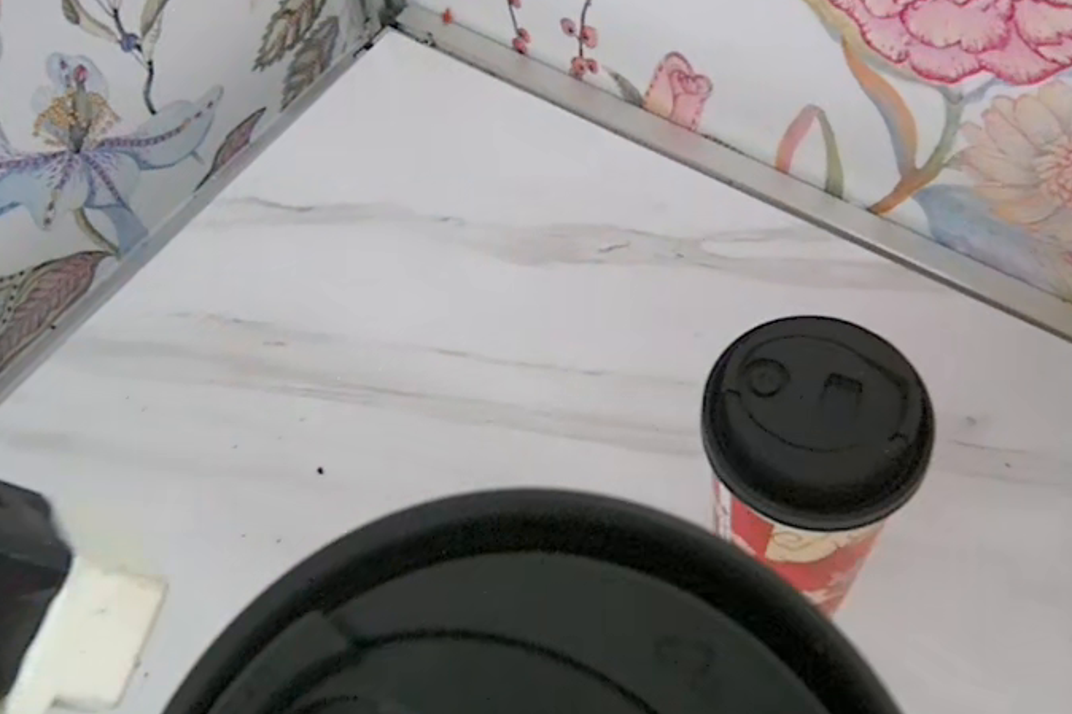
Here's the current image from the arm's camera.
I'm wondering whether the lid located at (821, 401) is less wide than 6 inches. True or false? True
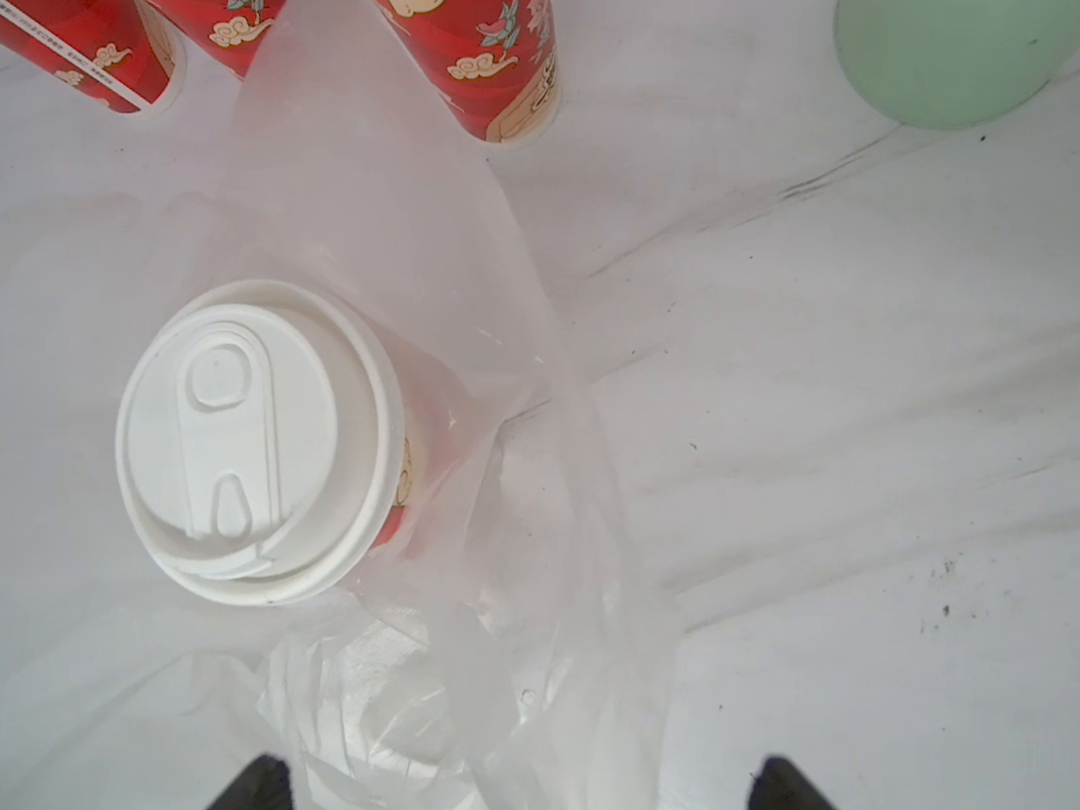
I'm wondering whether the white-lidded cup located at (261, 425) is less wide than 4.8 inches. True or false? True
